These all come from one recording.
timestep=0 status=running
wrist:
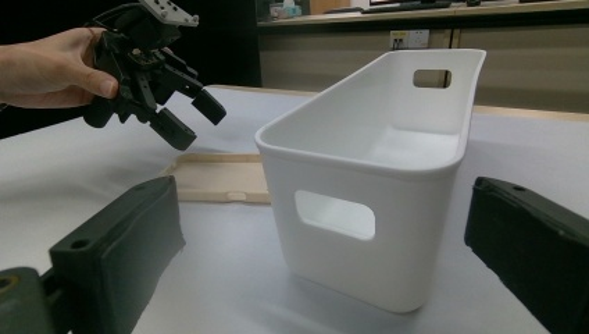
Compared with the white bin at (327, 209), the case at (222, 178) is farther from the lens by 6.4 centimeters.
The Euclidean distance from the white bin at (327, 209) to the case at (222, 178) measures 12.3 centimeters.
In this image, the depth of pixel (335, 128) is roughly 24.3 centimeters.
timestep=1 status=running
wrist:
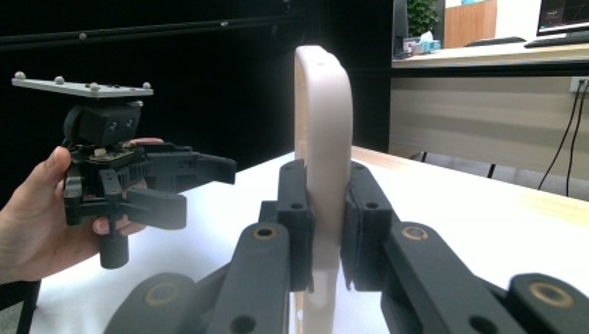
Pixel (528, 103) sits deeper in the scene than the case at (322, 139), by 113.5 centimeters.
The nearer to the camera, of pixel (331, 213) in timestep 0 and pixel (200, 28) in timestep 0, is pixel (331, 213) in timestep 0.
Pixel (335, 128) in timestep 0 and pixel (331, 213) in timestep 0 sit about 6.9 centimeters from each other.
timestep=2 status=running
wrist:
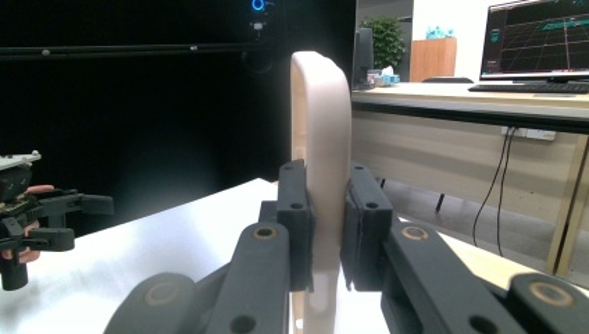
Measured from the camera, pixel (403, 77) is 470.5 centimeters away.
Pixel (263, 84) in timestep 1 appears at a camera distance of 149.8 centimeters.
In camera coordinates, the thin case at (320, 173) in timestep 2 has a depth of 8.0 centimeters.
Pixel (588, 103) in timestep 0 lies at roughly 117.4 centimeters from the camera.
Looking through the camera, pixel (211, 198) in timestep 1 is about 51.5 centimeters away.
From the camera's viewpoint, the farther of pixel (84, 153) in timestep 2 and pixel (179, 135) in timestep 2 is pixel (179, 135) in timestep 2.
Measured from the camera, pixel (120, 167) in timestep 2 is 126.7 centimeters away.
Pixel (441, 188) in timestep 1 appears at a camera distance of 42.5 centimeters.
